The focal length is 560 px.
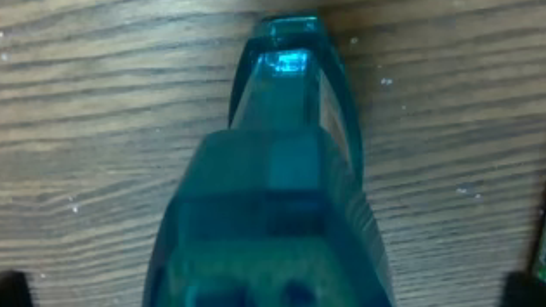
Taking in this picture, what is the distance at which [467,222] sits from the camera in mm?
213

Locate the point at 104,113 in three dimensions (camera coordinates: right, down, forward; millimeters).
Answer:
(-61, -15, 204)

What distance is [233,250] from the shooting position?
0.230ft

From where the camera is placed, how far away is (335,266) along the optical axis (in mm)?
70

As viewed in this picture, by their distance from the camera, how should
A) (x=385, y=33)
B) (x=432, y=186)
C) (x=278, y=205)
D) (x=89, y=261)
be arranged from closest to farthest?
(x=278, y=205)
(x=385, y=33)
(x=432, y=186)
(x=89, y=261)

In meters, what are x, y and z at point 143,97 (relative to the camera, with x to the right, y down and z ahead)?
(-0.047, -0.020, 0.200)

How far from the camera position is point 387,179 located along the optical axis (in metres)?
0.208

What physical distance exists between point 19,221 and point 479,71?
182 millimetres

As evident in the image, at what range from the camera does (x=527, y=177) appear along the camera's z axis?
205 millimetres

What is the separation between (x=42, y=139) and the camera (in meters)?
0.209

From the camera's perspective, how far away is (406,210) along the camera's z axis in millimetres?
213

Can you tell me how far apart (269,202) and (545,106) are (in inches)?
6.02

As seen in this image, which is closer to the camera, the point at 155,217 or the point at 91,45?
the point at 91,45

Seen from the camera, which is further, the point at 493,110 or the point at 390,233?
the point at 390,233

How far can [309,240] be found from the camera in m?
0.071

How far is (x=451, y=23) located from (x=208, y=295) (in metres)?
0.146

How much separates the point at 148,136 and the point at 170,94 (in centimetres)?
1.9

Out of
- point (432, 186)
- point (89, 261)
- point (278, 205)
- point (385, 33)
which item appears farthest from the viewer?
point (89, 261)

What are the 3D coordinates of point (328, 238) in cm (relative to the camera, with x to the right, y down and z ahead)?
(0.7, 1.0, 7.1)

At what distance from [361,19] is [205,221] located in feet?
0.424

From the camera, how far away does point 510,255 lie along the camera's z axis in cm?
21.8

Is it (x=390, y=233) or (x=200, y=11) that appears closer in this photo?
(x=200, y=11)

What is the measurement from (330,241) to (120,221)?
16.5 centimetres
